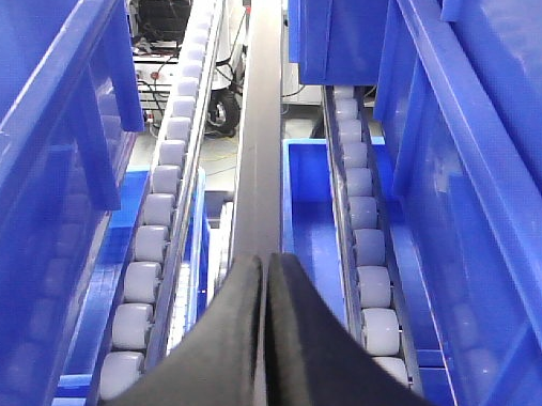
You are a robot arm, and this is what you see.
fingertip-to-steel rail located at x=261, y=114 distance (inches):
15.3
